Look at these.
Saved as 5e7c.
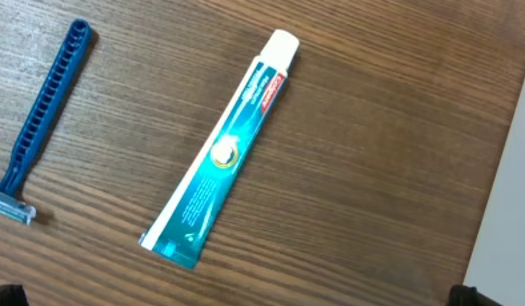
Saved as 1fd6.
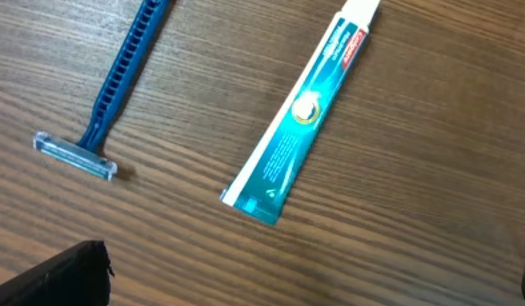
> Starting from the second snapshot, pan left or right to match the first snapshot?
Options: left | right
right
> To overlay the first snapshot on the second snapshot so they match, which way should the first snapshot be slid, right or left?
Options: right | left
right
